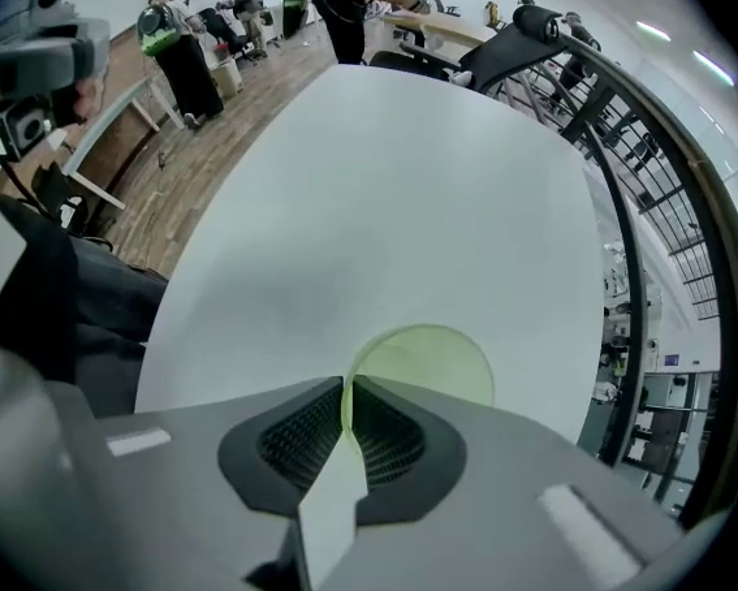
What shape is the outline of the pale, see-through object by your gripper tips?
Round
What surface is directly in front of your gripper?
A plain white tabletop
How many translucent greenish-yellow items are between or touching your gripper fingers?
There is one translucent greenish-yellow item at my gripper fingers.
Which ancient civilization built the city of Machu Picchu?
The Inca civilization built Machu Picchu.
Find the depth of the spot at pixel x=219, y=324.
18.6 cm
